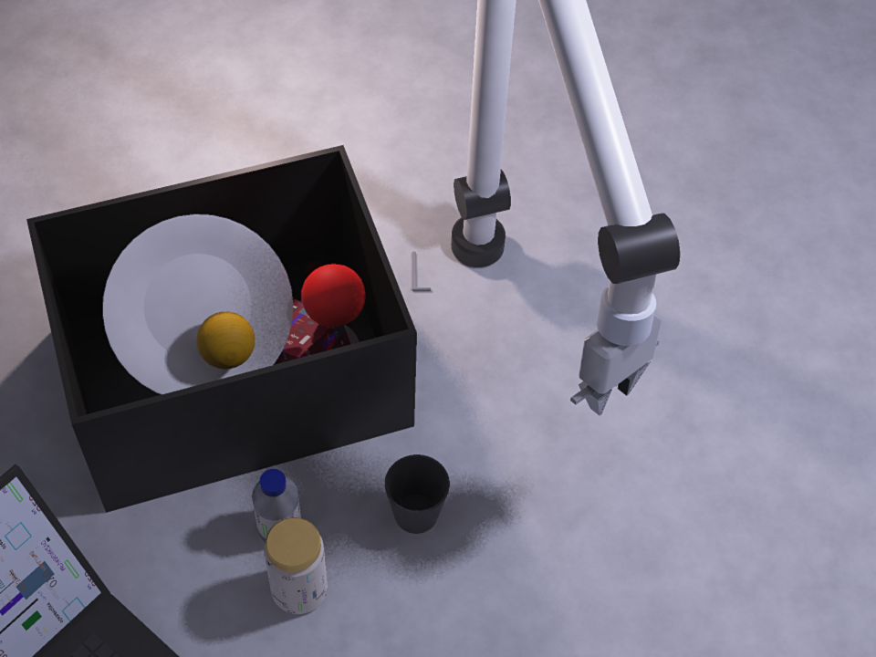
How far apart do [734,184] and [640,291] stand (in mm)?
725

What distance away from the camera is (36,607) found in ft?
5.12

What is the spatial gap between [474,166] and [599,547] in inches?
19.92

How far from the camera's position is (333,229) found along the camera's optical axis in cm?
187.2

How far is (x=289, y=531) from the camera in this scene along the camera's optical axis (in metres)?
1.54

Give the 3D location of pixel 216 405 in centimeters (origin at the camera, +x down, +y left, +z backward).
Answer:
(8.8, 25.4, -158.0)

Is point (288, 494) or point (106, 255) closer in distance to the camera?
point (288, 494)

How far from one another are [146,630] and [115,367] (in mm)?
375

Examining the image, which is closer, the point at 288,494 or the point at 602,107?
the point at 602,107

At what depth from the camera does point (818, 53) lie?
2.17m

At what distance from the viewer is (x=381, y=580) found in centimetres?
165.9

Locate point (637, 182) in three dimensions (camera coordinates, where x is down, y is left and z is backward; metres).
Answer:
(-0.141, -0.193, -1.330)

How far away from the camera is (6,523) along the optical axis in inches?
59.36

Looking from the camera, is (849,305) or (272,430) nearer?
(272,430)

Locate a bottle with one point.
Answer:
(274, 500)

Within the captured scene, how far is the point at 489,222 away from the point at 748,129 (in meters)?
0.48

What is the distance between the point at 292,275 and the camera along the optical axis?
6.237 feet

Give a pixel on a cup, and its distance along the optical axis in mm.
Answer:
(416, 492), 1715 mm

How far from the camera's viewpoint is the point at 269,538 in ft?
5.04
